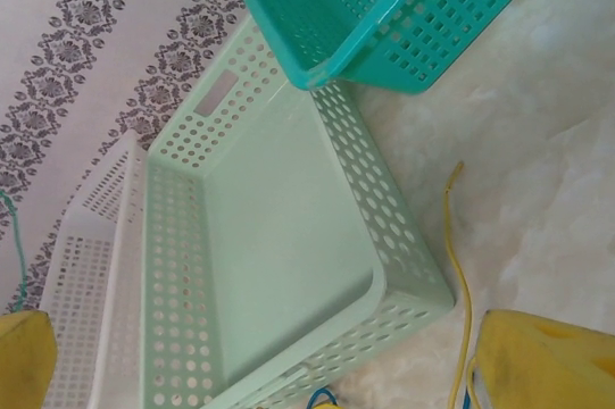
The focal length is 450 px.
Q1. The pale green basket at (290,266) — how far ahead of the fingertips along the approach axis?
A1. About 24.4 cm.

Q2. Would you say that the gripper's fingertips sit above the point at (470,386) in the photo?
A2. Yes.

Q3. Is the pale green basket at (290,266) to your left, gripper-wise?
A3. No.

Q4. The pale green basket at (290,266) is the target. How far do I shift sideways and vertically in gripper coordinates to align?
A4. 2.3 cm to the right, 17.8 cm down.

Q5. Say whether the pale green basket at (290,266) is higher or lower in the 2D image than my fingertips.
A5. Higher.

